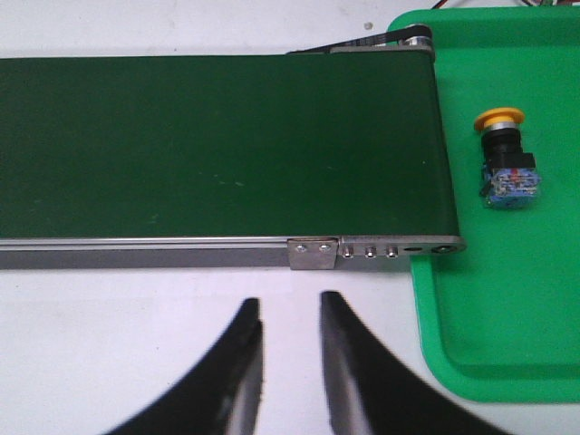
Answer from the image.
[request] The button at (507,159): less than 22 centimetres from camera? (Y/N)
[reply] N.
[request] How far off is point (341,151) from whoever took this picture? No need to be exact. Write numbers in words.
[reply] Thirty-one centimetres.
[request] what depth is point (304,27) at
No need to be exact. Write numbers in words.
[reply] Forty-four centimetres.
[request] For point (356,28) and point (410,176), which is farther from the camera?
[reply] Point (356,28).
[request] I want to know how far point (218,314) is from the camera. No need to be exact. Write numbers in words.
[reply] Thirty-four centimetres.
